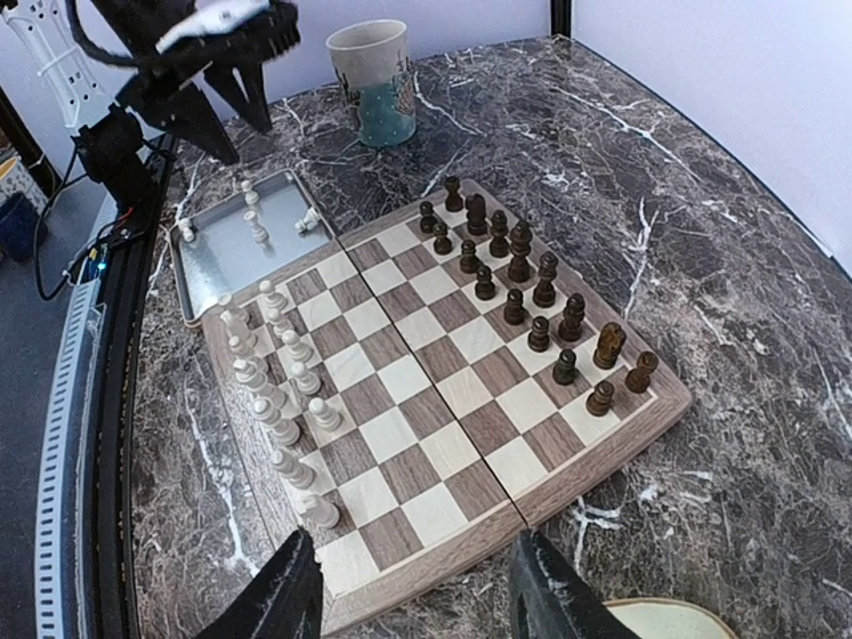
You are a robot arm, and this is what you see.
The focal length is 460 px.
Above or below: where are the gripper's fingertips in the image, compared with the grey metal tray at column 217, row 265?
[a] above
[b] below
[b]
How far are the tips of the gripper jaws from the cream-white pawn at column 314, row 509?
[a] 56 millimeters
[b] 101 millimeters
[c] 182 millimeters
[c]
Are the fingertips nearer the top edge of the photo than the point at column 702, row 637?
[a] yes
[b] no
[a]
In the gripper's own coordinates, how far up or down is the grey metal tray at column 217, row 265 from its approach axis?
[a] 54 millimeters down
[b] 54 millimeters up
[a]
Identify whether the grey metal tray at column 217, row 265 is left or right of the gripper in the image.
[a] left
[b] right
[a]
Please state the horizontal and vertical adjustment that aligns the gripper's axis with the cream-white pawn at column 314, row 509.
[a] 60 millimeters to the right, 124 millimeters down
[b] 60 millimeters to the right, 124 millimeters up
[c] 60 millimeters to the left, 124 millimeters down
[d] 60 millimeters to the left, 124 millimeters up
[c]
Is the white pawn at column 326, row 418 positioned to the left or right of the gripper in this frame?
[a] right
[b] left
[b]
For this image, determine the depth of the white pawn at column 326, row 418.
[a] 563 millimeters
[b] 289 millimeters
[b]
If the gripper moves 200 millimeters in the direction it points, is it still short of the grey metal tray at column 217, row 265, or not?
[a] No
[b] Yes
[b]
